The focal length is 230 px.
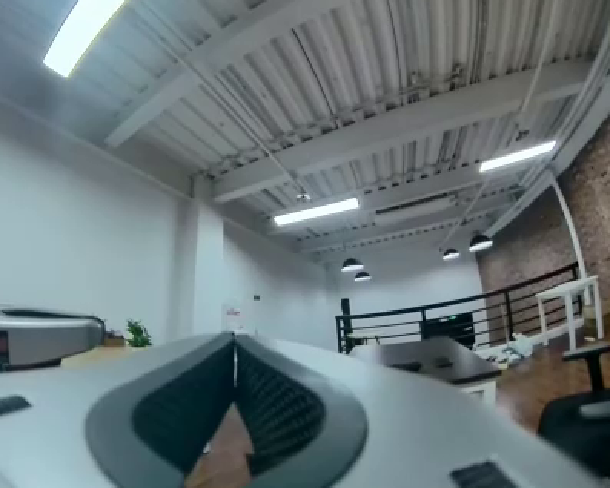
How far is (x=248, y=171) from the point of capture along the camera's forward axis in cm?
289.8

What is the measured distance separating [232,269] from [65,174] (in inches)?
109.37

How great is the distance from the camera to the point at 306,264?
6.797 metres

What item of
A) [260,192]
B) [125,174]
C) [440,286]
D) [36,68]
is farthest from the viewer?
[440,286]

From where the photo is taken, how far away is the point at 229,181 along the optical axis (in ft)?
9.754

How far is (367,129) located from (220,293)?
2714mm

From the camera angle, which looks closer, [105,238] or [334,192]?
[105,238]

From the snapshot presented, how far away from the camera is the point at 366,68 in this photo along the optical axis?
1832 millimetres

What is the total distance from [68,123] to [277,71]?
210.7 cm

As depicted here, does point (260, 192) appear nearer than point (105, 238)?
No

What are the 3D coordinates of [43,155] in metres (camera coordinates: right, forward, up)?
(-2.290, 1.119, 0.744)

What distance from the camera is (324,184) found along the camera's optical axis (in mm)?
3796

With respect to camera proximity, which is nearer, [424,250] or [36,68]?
[36,68]

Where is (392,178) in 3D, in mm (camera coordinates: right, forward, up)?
(1510, 3901, 1054)

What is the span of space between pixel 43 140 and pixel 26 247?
1.048m

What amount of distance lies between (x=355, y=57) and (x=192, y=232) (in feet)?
8.694

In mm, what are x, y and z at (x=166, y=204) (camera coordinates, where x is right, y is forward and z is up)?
(-1738, 2552, 476)

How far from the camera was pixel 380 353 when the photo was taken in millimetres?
1774

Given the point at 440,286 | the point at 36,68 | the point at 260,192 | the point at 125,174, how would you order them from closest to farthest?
1. the point at 36,68
2. the point at 125,174
3. the point at 260,192
4. the point at 440,286

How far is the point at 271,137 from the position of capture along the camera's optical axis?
8.272 feet

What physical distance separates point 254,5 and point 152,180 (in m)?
2.165

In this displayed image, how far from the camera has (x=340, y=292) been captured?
22.635 feet

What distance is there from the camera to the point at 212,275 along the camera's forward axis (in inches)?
112.39
